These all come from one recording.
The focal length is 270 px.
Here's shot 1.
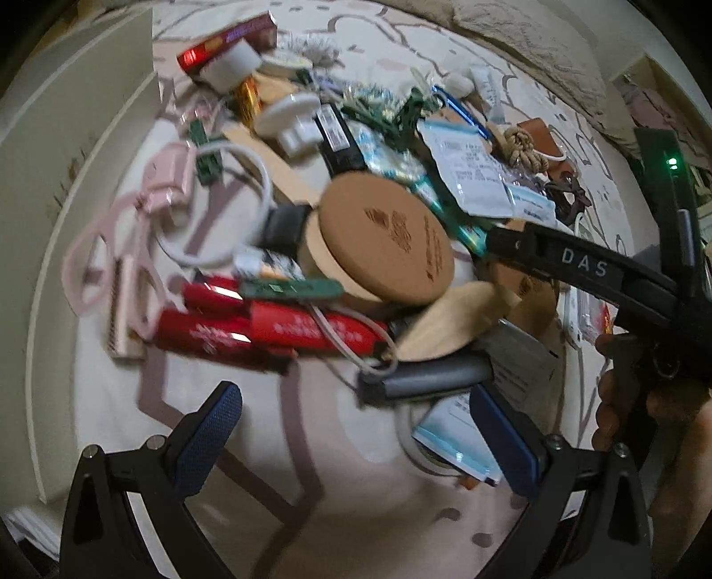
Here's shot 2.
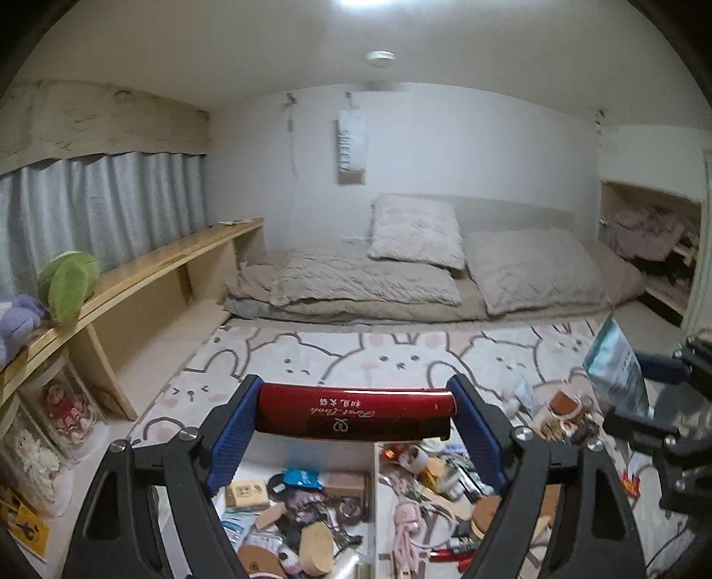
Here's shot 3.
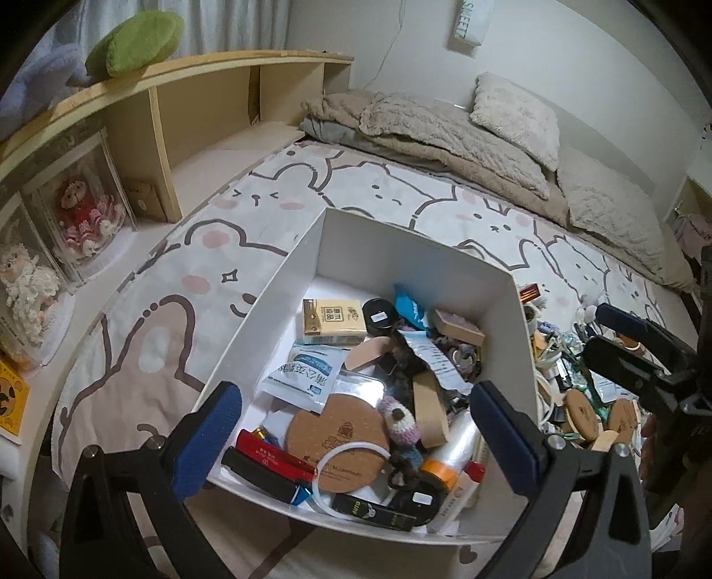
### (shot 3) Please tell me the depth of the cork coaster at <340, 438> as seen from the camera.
22.9 cm

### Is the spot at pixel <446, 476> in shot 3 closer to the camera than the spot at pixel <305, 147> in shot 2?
yes

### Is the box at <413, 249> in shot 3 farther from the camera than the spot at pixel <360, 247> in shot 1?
yes

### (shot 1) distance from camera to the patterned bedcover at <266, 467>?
12.5 cm

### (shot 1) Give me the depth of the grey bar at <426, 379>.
14.2 cm

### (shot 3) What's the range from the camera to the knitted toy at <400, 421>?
23.3 cm

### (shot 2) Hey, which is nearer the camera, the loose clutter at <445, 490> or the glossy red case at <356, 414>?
the glossy red case

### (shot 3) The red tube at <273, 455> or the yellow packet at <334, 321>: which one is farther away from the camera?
the yellow packet

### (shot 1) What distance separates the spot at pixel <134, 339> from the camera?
11.1 cm

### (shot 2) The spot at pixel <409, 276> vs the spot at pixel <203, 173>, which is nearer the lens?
the spot at pixel <409, 276>

